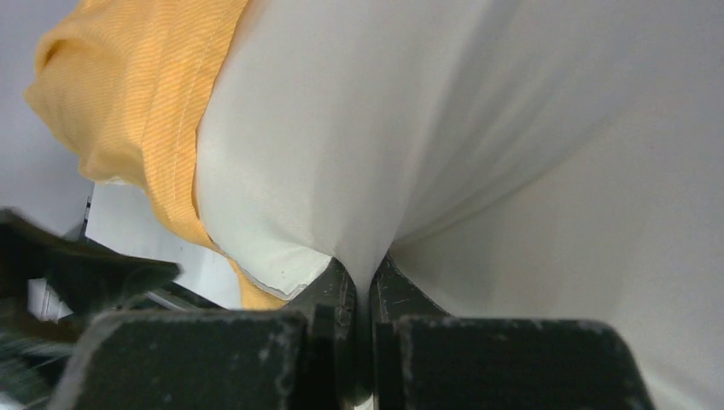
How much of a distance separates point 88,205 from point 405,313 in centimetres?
79.6

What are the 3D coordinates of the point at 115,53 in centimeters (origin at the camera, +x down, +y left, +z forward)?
(-9.4, 15.4, 22.4)

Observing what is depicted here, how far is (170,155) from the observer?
18.8cm

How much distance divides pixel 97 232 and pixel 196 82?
56.7 centimetres

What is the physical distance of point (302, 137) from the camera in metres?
0.166

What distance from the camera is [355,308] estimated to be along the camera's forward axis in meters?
0.086

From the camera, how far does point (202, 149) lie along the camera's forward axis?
18.1 centimetres

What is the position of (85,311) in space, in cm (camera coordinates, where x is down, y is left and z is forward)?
(8.0, 21.1, 27.4)

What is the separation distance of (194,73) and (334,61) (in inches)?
2.86

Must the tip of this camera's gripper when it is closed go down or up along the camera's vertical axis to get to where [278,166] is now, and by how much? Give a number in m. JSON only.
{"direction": "up", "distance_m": 0.036}

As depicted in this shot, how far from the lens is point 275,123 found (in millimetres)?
168

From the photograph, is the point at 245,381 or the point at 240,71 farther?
the point at 240,71

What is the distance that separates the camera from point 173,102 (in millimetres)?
185

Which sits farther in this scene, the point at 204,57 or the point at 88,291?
the point at 88,291

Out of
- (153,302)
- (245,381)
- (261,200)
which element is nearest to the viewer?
(245,381)

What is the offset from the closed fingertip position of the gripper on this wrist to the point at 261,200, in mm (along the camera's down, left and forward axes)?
(-20, 46, 16)

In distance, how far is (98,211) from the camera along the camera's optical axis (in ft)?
1.994

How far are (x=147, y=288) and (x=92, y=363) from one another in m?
0.307

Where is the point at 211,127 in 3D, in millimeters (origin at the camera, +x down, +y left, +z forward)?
(-38, 75, 177)

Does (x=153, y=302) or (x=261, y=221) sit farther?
(x=153, y=302)

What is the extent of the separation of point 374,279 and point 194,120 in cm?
13.6

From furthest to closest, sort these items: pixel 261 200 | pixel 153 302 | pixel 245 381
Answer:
1. pixel 153 302
2. pixel 261 200
3. pixel 245 381

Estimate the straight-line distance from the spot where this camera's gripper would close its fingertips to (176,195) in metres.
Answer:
0.110

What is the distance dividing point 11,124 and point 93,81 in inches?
18.90

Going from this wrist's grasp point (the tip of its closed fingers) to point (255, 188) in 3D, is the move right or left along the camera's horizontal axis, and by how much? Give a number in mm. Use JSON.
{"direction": "left", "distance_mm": 49}

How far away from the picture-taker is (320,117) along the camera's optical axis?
6.55 inches

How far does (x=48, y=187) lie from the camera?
0.621m
